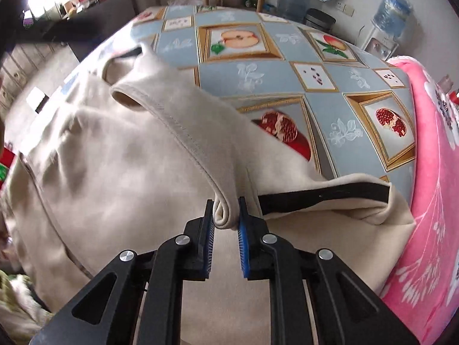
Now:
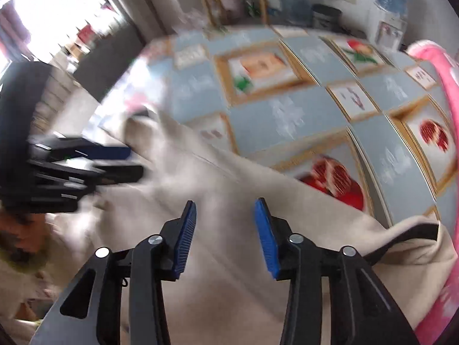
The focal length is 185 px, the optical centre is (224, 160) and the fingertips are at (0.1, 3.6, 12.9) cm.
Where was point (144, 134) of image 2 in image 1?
[122, 73]
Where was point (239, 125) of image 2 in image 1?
[206, 75]
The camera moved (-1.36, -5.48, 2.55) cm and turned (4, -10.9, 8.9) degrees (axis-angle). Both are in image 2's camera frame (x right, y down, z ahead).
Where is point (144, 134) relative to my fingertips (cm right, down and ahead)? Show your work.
In image 1: (122, 73)
Lens distortion: too large to triangulate
Depth: about 23.5 cm
Right of the camera: about -11.0 cm
Down from the camera: about -3.5 cm
From the fingertips = (right, down, depth) - fingertips = (-11.0, -3.5, 23.5) - (0.1, 3.6, 12.9) = (-11.1, -7.1, 10.6) cm
Between the fingers? no
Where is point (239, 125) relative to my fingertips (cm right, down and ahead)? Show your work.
In image 1: (206, 75)
Lens distortion: too large to triangulate
Depth: about 21.9 cm
Right of the camera = (x - centre x) * depth / focal length = (239 - 224) * 21.9 / 185 = 1.8 cm
Down from the camera = (y - centre y) * depth / focal length = (125 - 160) * 21.9 / 185 = -4.1 cm
From the fingertips = (right, down, depth) - fingertips = (1.8, -4.1, 21.9) - (0.1, 3.6, 12.9) = (1.7, -7.7, 9.0) cm
Between the fingers? no
